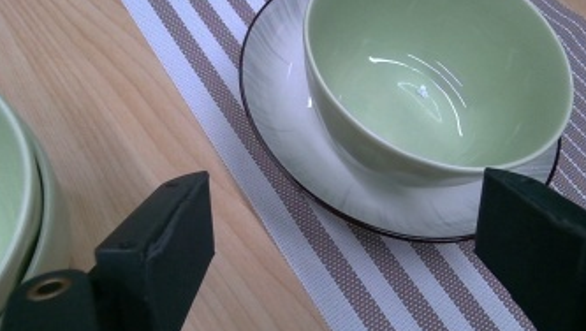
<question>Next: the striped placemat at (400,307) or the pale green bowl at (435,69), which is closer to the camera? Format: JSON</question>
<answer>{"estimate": "striped placemat"}</answer>
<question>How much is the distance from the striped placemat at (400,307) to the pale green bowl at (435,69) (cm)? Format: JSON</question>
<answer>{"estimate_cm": 14.3}</answer>
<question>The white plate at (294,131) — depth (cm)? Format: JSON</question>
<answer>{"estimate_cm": 21.4}</answer>
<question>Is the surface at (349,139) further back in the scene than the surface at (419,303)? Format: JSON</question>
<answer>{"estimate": false}</answer>
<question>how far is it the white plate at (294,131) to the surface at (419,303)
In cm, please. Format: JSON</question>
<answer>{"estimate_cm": 11.2}</answer>
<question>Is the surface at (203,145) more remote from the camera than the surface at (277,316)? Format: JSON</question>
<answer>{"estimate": true}</answer>
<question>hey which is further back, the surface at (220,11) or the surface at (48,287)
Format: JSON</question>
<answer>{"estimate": "surface at (220,11)"}</answer>
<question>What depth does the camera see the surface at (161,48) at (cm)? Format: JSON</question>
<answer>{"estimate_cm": 23.7}</answer>
